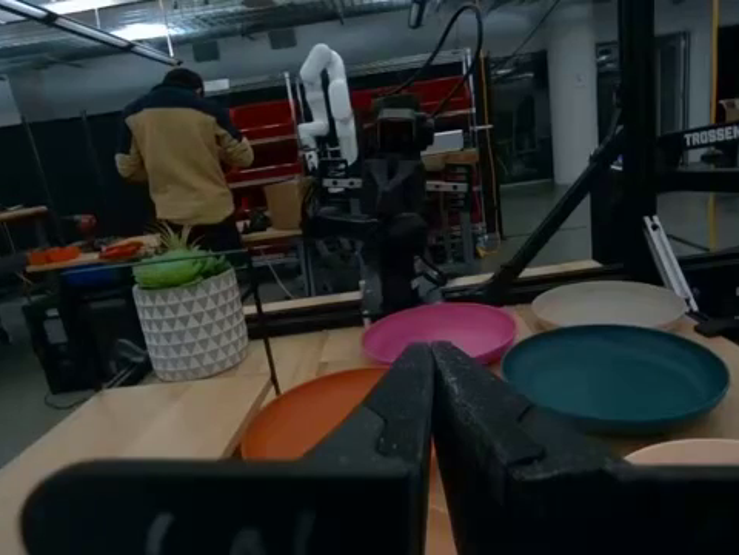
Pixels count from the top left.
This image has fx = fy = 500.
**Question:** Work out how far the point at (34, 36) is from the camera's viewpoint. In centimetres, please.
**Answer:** 420.4cm

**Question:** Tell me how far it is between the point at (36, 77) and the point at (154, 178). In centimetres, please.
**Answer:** 340.8cm

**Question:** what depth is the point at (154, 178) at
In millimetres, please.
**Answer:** 2074mm

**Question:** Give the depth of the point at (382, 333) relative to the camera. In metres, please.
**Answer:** 0.656m

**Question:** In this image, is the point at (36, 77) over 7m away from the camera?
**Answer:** no

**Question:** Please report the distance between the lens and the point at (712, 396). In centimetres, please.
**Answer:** 40.7cm

